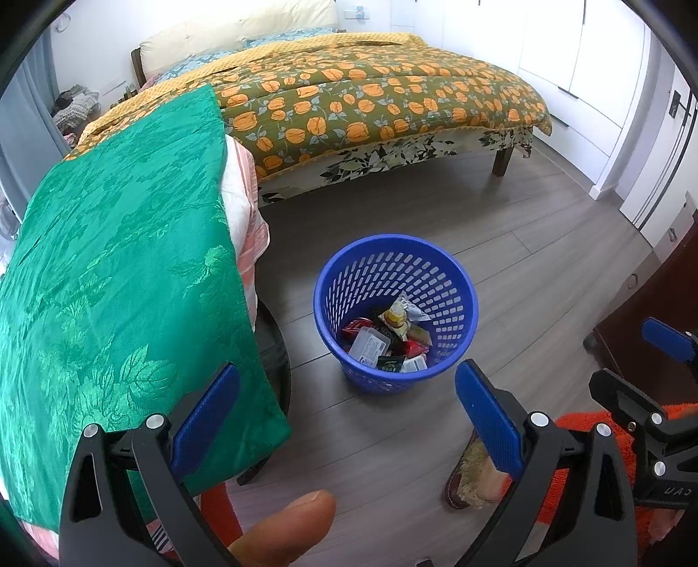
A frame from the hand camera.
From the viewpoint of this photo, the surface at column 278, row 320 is 675 mm away.
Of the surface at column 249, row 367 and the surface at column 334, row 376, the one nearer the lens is the surface at column 249, row 367.
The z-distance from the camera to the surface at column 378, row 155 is 682 mm.
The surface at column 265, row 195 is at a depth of 647 mm.
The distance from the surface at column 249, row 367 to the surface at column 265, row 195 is 590 mm.
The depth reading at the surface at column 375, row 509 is 437 mm.
